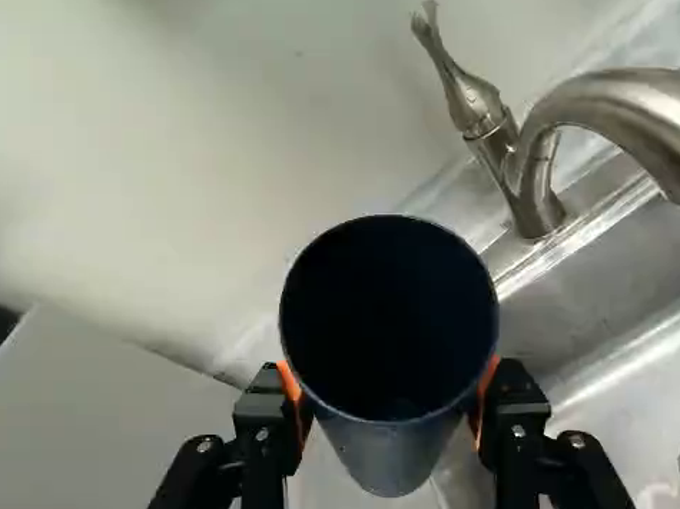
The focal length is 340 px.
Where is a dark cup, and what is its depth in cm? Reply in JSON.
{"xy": [388, 312], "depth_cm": 18.3}
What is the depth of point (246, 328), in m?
0.537
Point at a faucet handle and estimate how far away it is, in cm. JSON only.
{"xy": [474, 100], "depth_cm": 29.9}
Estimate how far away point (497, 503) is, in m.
0.101
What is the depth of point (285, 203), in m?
0.436
